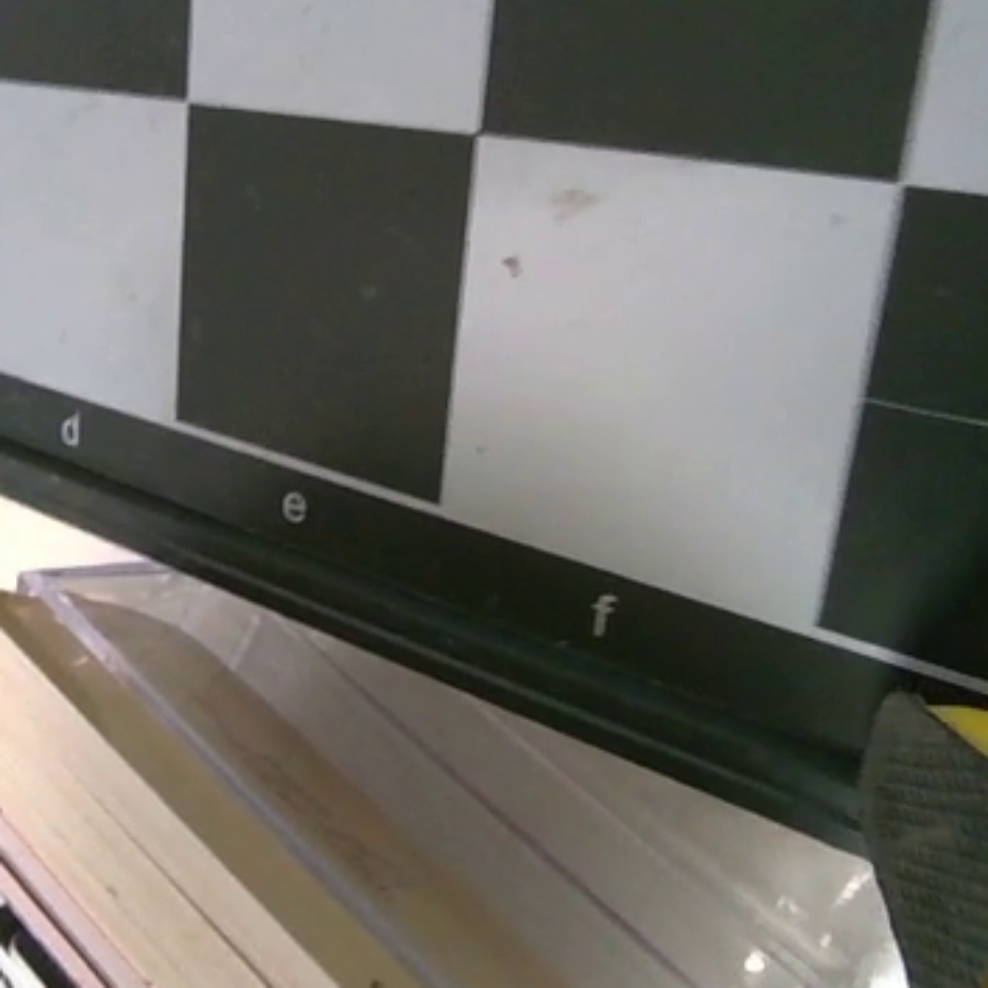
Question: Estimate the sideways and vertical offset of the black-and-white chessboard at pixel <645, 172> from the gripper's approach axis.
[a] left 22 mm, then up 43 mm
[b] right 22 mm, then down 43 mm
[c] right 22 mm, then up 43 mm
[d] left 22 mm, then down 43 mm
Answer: c

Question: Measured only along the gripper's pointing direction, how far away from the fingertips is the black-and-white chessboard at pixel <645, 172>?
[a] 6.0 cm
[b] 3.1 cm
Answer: b

